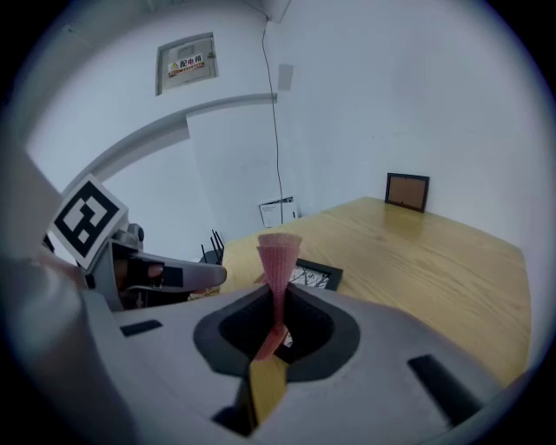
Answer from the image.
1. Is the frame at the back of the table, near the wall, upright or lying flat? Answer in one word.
Upright
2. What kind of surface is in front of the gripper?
It is a light wooden tabletop with a visible grain.
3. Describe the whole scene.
A wide-angle camera looks over a gripper towards a light wooden table in a white-walled room. A dark frame stands at the back of the table and another dark-edged frame lies nearer the gripper. To the left there is a second device with a black and white square marker on it, and a panel with a sign is set high on the wall.
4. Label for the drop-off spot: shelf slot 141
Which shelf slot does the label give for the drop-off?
The label gives shelf slot 141.
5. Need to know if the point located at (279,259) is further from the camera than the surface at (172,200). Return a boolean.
False
